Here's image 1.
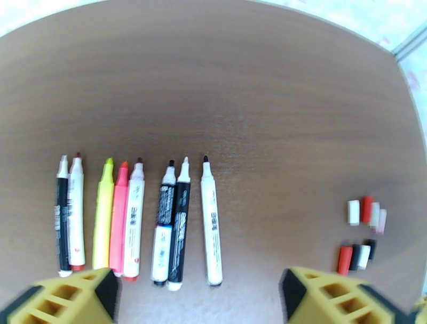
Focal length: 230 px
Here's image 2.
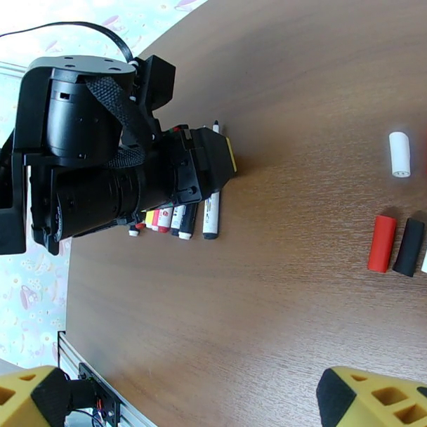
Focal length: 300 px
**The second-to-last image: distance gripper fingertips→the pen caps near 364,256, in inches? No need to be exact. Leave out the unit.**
11

